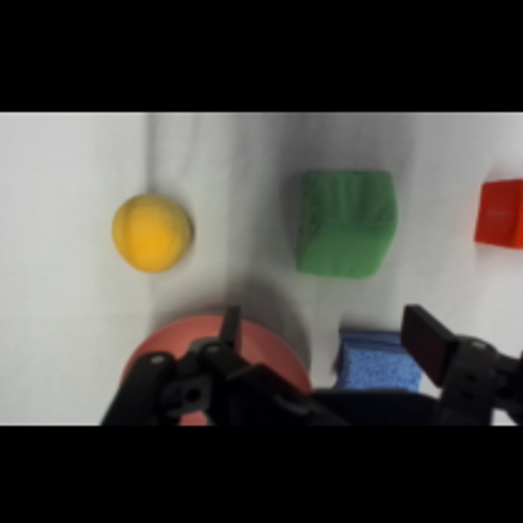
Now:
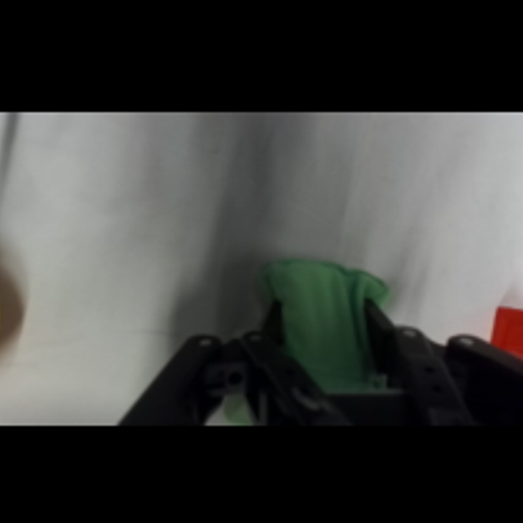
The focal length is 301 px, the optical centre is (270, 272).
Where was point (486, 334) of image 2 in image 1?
[475, 203]
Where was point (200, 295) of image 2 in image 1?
[279, 204]
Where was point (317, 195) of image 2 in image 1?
[339, 130]
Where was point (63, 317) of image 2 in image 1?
[213, 226]
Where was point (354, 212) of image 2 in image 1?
[365, 136]
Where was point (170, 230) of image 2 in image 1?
[257, 170]
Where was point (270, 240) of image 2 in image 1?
[314, 165]
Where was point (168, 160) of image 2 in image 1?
[249, 130]
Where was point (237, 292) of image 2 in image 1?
[299, 200]
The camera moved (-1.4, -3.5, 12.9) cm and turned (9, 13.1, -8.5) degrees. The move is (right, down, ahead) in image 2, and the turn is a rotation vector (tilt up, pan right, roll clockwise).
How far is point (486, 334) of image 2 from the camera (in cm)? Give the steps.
Same point in image 1: (475, 203)
Lens distortion: small
Without the rotation = (475, 203) rotated by (-9, -13.1, 8.5) degrees = (388, 279)
Disparity in x = 388 - 486 = -98 px
Pixels from centre = 388 - 270 = 118 px
Depth = (focal length * move right - pixels from centre * move ahead) / disparity = (301 * (-1.4) - 118 * 12.9) / (-98) = (-421.4 - 1522.2) / (-98) = -1943.6 / (-98) = 19.8 cm
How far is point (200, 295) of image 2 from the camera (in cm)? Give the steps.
Same point in image 1: (279, 204)
Lens distortion: small
Without the rotation = (279, 204) rotated by (-9, -13.1, 8.5) degrees = (217, 249)
Disparity in y = 249 - 295 = -46 px
Pixels from centre = 249 - 272 = -23 px
Depth = (focal length * move down - pixels from centre * move ahead) / disparity = (301 * (-3.5) - (-23) * 12.9) / (-46) = (-1053.5 - (-296.7)) / (-46) = -756.8 / (-46) = 16.5 cm
